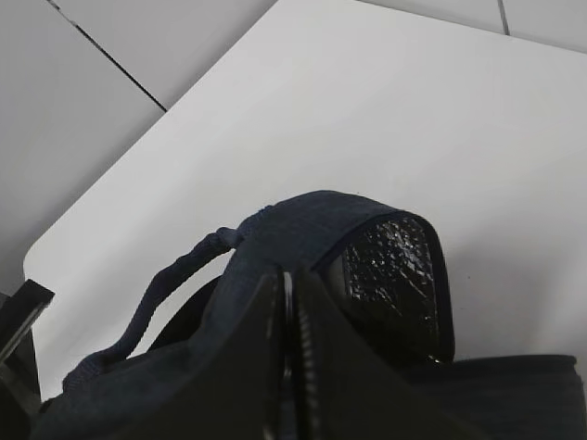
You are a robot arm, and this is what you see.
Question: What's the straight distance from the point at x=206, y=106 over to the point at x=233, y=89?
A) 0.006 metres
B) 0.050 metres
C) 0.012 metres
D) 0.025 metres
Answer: B) 0.050 metres

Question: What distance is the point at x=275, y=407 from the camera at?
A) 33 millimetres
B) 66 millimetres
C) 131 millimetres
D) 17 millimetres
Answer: B) 66 millimetres

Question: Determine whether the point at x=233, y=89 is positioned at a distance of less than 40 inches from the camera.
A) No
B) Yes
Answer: B) Yes

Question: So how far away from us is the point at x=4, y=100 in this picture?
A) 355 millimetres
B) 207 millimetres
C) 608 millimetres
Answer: C) 608 millimetres

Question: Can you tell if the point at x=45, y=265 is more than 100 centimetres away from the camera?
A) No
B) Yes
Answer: A) No

